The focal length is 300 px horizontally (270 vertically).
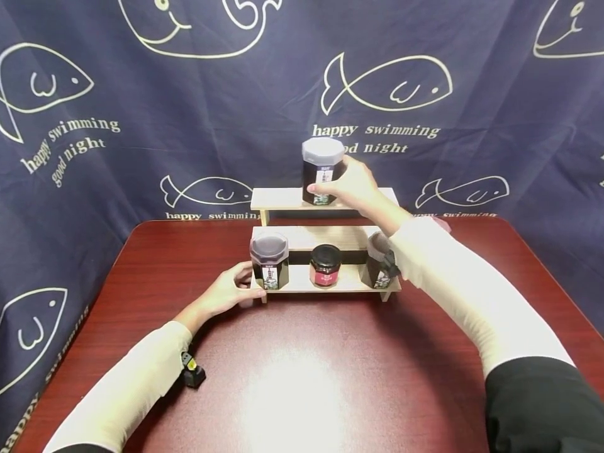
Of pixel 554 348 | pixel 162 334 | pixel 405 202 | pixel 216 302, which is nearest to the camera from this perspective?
pixel 554 348

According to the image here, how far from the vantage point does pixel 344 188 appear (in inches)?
18.15

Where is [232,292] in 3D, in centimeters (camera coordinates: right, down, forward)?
(-12.8, 13.5, 54.2)

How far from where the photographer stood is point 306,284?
1.925 feet

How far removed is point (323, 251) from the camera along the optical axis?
530 millimetres

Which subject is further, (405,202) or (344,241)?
(405,202)

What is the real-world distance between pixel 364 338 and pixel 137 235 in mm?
603

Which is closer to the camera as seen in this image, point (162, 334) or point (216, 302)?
point (162, 334)

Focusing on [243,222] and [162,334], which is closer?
[162,334]

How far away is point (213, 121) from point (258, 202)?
0.188 m

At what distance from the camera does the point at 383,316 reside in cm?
59.7

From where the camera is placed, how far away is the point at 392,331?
574mm

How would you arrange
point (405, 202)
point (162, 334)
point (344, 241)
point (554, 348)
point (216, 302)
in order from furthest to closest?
1. point (405, 202)
2. point (344, 241)
3. point (216, 302)
4. point (162, 334)
5. point (554, 348)

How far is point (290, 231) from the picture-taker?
61.4cm

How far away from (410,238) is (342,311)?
0.925ft

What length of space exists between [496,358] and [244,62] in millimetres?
555

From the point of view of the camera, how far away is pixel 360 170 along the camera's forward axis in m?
0.478

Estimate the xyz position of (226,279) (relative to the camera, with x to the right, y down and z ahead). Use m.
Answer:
(-0.142, 0.110, 0.558)

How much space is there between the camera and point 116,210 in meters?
0.701

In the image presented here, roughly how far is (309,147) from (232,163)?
228 millimetres

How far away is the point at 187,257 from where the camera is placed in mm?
722

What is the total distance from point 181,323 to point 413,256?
381mm

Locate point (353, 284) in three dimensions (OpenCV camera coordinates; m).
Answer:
(0.102, 0.128, 0.584)
